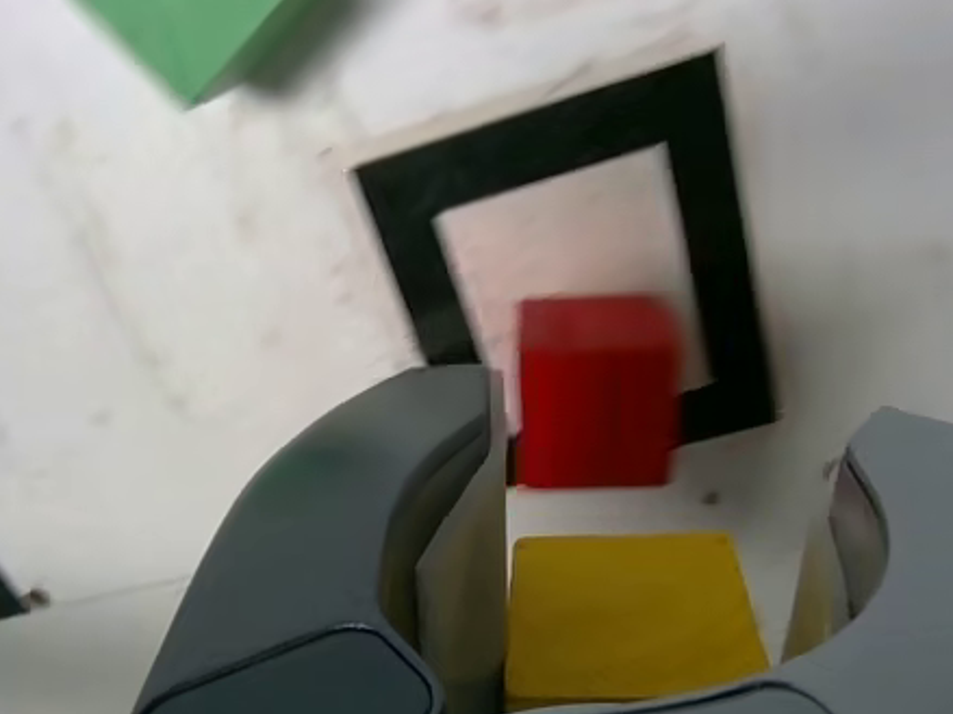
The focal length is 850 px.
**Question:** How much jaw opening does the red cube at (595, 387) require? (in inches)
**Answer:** That'd be about 1.5 inches.

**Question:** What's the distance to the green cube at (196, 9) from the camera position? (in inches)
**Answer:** About 6.6 inches from the camera.

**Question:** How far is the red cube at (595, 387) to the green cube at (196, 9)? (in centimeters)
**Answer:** Looks like 11.8 centimeters.

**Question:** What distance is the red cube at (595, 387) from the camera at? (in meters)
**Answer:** The depth is 0.208 meters.

